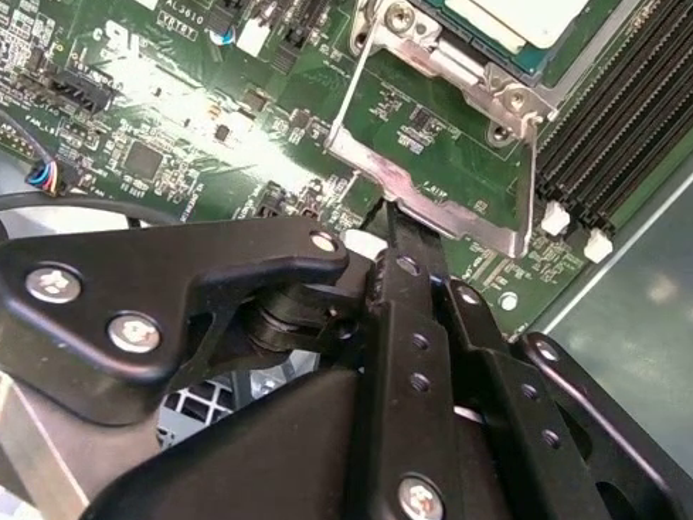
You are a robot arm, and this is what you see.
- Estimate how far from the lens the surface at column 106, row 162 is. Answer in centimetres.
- 19.8cm
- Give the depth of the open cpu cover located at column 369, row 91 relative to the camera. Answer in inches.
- 7.3in
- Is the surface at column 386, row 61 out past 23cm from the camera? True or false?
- False
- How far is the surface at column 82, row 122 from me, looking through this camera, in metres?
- 0.191m
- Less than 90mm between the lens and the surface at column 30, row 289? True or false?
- True
